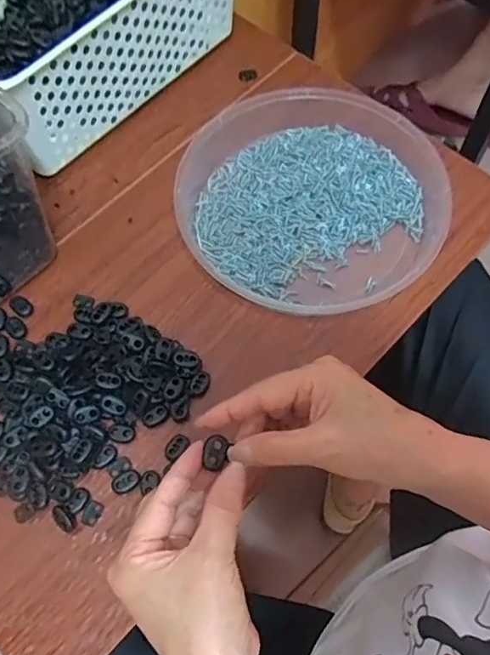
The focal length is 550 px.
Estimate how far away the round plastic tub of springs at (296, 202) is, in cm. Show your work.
Endpoints: (174, 201), (452, 201)
Real span ~ 24.9 cm
Span in pixels = 452 - 174 = 278 px
Depth = focal length * real span / span in pixels = 550 * 24.9 / 278 = 49.3 cm
